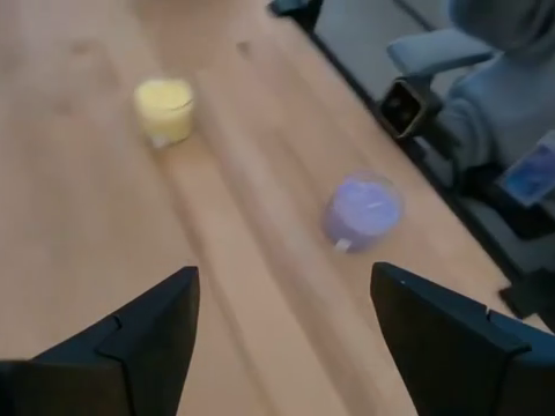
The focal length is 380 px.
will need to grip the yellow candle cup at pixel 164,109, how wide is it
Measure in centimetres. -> 5 cm
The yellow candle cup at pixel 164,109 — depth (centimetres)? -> Estimated at 30 cm.
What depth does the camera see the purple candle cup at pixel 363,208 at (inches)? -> The purple candle cup at pixel 363,208 sits about 11 in away.
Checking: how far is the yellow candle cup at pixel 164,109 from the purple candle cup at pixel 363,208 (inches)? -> It's about 7 in.
